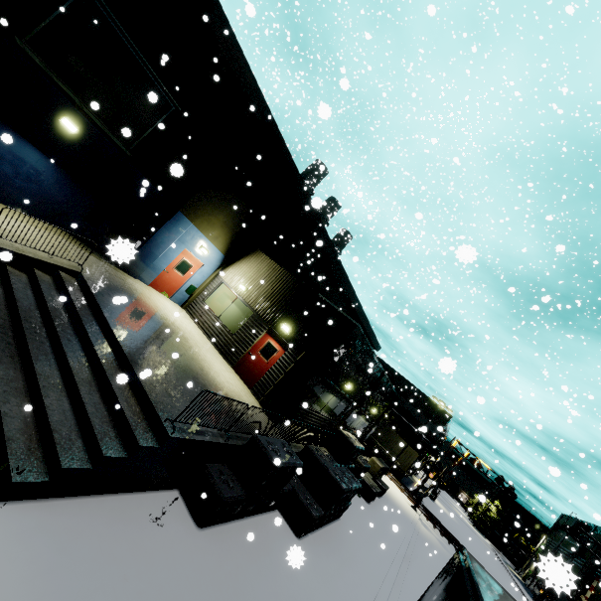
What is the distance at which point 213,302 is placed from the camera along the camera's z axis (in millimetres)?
16570

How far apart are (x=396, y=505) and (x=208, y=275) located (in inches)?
933

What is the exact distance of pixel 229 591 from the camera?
6066 mm

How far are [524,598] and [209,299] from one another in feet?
56.2

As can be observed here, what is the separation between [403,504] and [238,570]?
2752cm

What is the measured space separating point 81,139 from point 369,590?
17.7m

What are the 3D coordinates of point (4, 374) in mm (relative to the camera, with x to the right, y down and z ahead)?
(-5293, 1320, 5733)

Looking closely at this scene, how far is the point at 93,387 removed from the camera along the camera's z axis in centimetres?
647

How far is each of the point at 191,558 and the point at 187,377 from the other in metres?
4.31

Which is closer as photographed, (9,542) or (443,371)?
(443,371)

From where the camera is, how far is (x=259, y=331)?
1456 cm

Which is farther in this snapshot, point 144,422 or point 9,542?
point 144,422

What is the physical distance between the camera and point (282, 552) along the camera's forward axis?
840 cm

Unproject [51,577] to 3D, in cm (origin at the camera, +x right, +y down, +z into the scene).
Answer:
(-319, 356, 410)

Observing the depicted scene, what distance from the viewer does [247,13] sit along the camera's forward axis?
11.6 feet

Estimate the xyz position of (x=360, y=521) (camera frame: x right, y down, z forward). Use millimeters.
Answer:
(2898, 10706, 15398)

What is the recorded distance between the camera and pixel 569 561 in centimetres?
4921

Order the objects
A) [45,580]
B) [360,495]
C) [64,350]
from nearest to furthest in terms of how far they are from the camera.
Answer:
[45,580] < [64,350] < [360,495]

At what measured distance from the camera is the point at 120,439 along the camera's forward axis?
19.1ft

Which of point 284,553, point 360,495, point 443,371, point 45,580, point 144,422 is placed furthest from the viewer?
point 360,495

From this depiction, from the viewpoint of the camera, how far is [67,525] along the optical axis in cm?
479

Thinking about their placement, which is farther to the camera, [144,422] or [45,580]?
[144,422]

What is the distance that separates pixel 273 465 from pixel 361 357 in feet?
28.4
